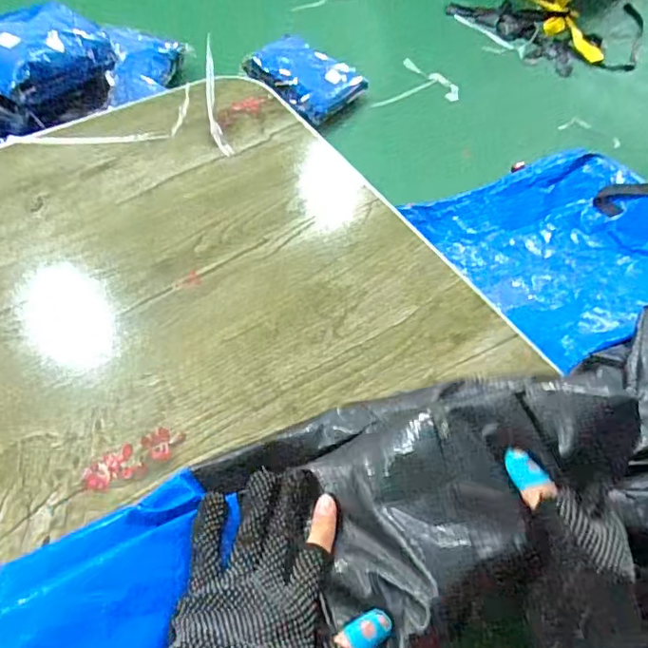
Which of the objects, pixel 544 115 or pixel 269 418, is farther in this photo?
pixel 544 115

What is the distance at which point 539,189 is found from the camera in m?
1.10

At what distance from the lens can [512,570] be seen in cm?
33.1

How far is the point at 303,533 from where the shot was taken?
0.36 metres

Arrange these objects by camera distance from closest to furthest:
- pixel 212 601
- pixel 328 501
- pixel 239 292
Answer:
pixel 212 601
pixel 328 501
pixel 239 292

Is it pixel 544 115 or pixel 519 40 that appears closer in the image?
pixel 544 115

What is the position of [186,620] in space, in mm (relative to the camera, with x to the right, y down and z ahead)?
(-82, 176, 326)

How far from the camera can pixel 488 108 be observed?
57.79 inches

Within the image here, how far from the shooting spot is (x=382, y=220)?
558mm

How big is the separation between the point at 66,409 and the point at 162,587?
6.35 inches

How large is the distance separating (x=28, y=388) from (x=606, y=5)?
2.04 meters

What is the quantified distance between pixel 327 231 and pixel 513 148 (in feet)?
3.44

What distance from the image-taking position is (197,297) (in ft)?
1.60

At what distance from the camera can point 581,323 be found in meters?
0.84

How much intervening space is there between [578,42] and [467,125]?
20.04 inches

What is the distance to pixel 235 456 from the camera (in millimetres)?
388

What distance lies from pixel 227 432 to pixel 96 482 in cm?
9.8

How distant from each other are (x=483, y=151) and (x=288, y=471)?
123.2cm

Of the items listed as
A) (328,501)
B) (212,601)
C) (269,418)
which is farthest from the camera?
(269,418)

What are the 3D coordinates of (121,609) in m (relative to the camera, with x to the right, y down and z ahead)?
(-0.120, 0.169, 0.325)

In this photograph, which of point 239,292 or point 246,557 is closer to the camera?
point 246,557

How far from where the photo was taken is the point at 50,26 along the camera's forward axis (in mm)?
1058

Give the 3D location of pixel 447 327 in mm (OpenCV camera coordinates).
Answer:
(111, 3, 490)
